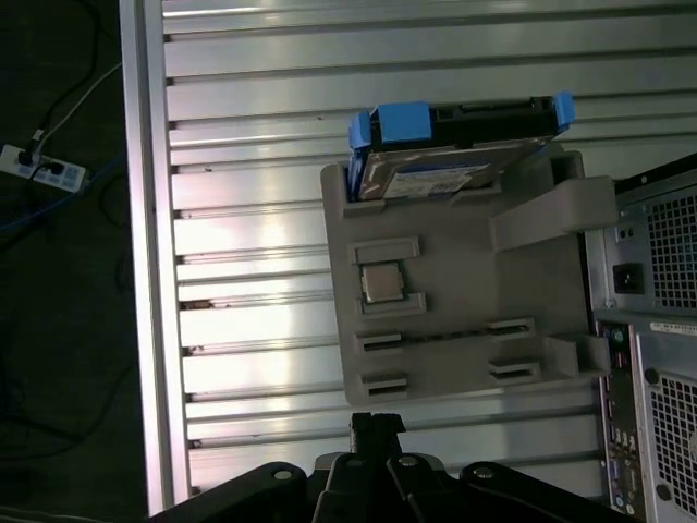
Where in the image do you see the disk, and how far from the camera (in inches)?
(436, 180), 11.7 in
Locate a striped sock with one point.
I can't spot any striped sock.
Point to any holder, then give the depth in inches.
(447, 317), 14.6 in
